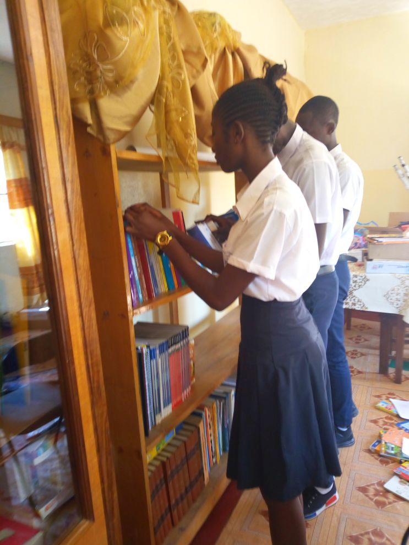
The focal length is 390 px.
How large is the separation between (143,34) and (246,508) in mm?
1658

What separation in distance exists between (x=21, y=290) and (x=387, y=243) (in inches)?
89.8

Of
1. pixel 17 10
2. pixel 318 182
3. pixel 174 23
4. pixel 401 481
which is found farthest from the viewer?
pixel 401 481

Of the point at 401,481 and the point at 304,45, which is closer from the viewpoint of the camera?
the point at 401,481

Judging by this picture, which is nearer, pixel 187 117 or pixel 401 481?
pixel 187 117

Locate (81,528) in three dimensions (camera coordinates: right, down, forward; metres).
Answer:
(-0.26, 0.53, 0.81)

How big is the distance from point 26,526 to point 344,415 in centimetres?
154

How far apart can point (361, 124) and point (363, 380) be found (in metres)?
2.32

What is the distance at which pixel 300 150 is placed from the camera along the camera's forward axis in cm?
144

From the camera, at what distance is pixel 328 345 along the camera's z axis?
6.29ft

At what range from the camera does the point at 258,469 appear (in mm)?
1131

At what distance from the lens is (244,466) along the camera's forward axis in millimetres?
1127

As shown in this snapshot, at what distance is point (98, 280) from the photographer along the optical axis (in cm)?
99

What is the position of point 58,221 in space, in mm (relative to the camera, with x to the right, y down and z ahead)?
(-266, -93, 704)

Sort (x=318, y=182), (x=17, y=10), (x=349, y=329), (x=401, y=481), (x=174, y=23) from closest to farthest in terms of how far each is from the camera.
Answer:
1. (x=17, y=10)
2. (x=174, y=23)
3. (x=318, y=182)
4. (x=401, y=481)
5. (x=349, y=329)

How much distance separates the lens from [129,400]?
1029 millimetres

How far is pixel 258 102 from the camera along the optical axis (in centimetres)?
98

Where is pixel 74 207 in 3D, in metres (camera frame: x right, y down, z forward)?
(-0.25, -0.12, 0.74)

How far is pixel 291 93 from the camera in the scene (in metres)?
2.00

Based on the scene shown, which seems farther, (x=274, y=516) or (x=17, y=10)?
(x=274, y=516)

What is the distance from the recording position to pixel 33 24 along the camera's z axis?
64 cm

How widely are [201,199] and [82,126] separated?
3.54 ft

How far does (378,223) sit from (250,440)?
3.08 metres
